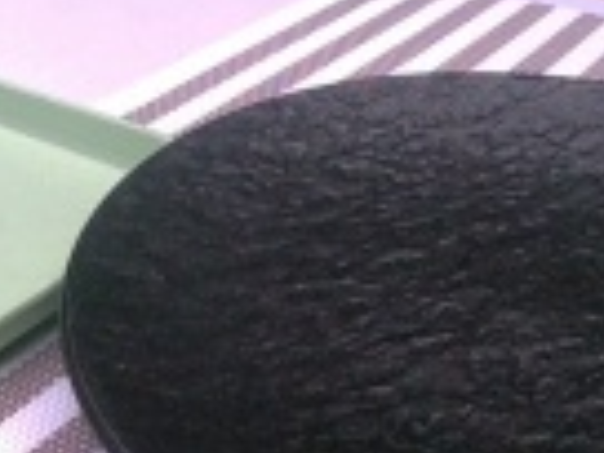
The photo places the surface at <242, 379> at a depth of 19.2 cm.
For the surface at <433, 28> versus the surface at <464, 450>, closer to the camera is the surface at <464, 450>.
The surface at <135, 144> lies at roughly 28.7 cm from the camera.
